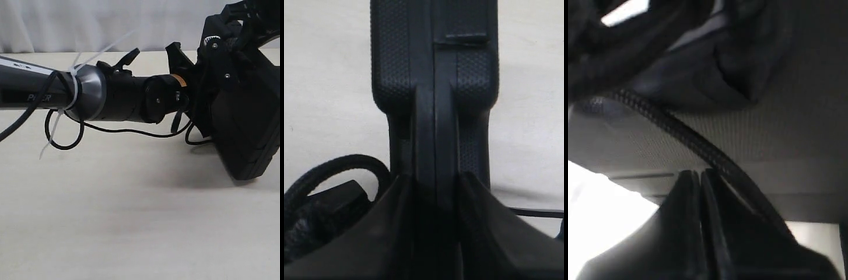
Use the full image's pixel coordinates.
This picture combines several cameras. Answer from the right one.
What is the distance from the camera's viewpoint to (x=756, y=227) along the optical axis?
7.3cm

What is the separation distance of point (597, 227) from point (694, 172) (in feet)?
0.995

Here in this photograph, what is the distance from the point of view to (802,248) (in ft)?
0.204

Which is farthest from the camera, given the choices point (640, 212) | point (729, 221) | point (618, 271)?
point (640, 212)

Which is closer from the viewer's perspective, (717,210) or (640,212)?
(717,210)

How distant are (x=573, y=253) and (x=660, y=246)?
36.9 centimetres

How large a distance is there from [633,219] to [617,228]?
0.026 m

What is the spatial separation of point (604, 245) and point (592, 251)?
0.070 ft

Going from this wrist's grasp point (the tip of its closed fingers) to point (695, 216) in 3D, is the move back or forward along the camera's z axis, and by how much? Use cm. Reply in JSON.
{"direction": "back", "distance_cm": 3.9}

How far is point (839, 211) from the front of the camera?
18.4 centimetres

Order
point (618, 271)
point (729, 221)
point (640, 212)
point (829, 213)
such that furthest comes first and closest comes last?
point (640, 212)
point (829, 213)
point (729, 221)
point (618, 271)

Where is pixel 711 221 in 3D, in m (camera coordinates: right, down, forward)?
(0.001, 0.022, 0.077)

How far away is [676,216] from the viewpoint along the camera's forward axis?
0.080 meters

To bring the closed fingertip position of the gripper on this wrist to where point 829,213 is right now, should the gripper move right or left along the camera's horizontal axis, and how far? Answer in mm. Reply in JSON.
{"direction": "right", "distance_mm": 80}

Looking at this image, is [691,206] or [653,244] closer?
[653,244]

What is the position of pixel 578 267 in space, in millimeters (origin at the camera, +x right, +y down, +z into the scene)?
(-157, 155, 354)

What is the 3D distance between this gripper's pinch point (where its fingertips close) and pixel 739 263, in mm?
67

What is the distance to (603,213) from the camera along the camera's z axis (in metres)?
0.371

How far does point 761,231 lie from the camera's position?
0.233 ft

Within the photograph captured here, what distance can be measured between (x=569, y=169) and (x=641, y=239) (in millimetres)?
401

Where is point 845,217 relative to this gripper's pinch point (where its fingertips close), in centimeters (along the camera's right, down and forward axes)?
(8.9, 2.2, 6.8)

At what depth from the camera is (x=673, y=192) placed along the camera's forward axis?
0.313 feet

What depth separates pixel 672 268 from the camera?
53mm

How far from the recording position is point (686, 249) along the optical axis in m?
0.062

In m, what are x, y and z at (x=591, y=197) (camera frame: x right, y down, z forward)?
(-0.163, 0.080, 0.403)

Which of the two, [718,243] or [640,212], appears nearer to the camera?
[718,243]
